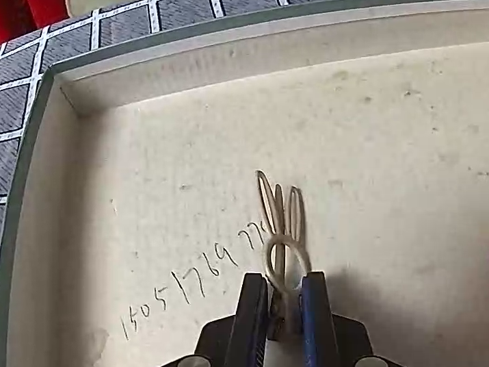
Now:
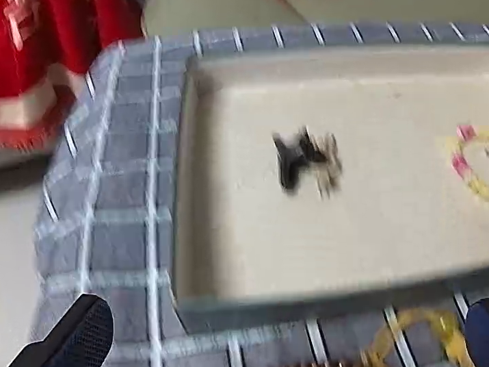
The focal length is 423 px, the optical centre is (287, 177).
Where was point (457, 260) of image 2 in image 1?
out of view
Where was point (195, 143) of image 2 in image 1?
[62, 234]
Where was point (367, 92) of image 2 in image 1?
[359, 87]
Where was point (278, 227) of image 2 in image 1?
out of view
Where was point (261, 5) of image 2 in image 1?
out of view
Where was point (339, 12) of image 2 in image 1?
out of view
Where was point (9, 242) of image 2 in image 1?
out of view
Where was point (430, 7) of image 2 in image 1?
out of view
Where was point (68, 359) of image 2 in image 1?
on the gripper
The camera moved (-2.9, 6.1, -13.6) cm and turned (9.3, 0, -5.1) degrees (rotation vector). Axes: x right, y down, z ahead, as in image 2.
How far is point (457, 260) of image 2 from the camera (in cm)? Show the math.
Same point in image 1: out of view, so can't triangulate
Depth by eye ≈ 21.7 cm
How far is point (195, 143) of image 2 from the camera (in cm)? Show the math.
Same point in image 1: (62, 234)
Lens distortion: too large to triangulate
Depth by eye ≈ 27.9 cm
